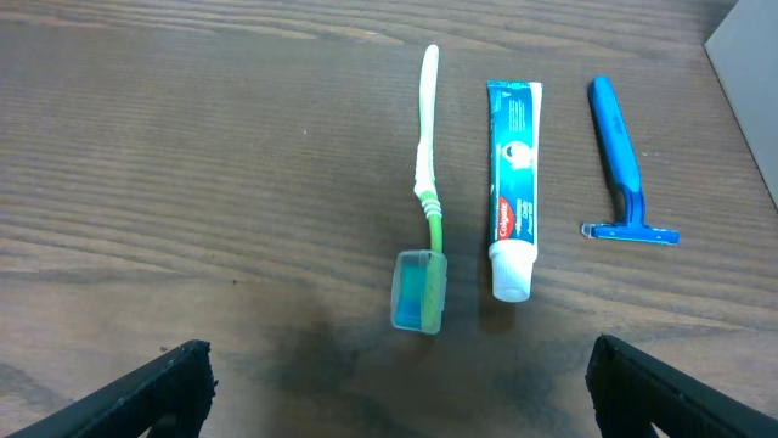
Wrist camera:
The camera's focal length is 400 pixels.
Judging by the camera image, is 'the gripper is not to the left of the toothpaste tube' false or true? false
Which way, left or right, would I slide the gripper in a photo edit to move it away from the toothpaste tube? left
